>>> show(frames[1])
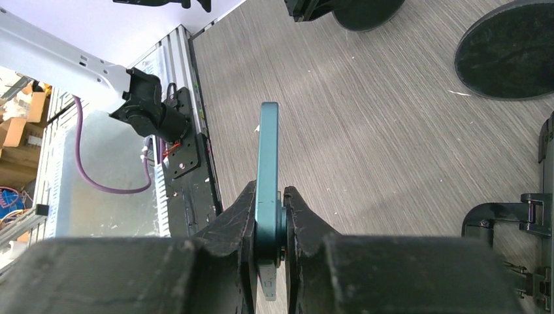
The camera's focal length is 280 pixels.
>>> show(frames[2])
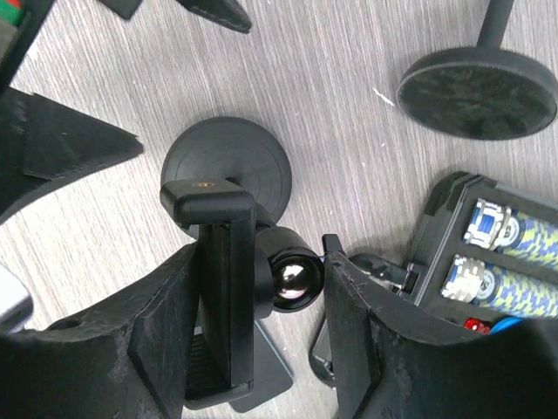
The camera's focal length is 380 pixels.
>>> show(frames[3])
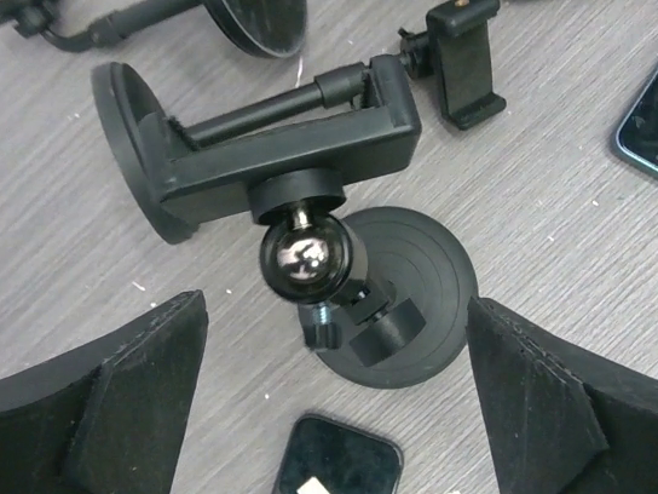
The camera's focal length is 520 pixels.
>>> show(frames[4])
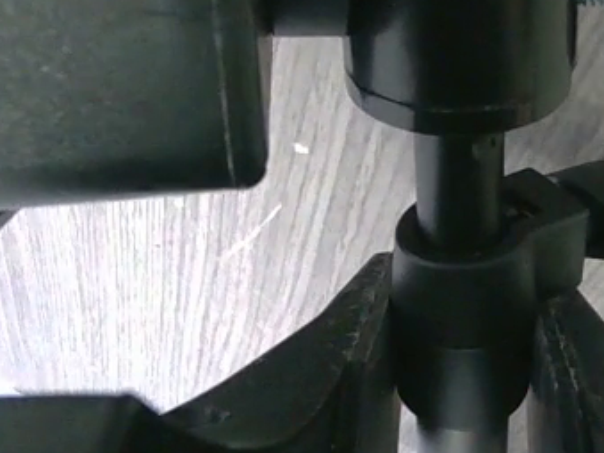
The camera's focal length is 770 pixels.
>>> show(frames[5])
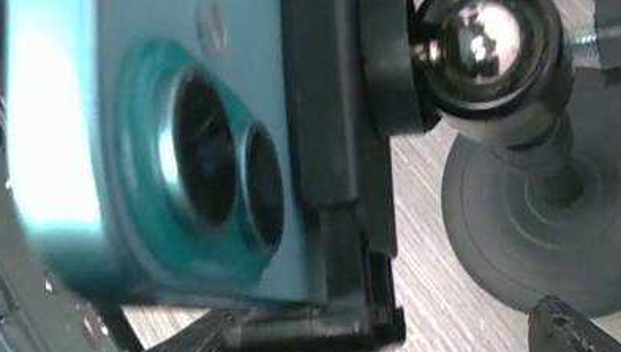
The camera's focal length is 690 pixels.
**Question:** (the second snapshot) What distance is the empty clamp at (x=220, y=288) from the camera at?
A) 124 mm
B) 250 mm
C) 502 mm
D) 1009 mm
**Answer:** A)

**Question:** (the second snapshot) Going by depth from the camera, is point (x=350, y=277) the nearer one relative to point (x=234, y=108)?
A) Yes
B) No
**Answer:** A)

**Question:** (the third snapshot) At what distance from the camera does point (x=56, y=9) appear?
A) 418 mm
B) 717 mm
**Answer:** A)

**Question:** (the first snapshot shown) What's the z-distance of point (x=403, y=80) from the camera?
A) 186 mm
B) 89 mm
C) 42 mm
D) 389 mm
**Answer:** D)

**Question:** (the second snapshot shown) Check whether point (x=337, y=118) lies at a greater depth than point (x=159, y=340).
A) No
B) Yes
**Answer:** B)

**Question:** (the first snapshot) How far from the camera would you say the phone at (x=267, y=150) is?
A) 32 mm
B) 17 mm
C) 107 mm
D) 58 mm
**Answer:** C)

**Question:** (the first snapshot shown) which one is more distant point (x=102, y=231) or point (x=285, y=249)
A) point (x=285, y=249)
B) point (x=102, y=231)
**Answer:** B)

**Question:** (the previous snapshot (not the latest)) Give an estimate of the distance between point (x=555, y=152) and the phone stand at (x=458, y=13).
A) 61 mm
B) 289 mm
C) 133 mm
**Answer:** A)

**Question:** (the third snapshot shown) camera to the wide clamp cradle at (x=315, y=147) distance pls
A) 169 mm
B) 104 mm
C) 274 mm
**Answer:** A)

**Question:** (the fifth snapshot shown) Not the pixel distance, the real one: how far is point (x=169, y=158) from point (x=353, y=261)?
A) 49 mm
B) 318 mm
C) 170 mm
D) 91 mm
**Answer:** A)

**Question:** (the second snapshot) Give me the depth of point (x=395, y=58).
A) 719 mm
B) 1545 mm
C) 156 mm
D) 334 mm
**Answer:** D)

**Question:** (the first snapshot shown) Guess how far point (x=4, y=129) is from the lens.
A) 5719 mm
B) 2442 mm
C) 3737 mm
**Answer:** B)

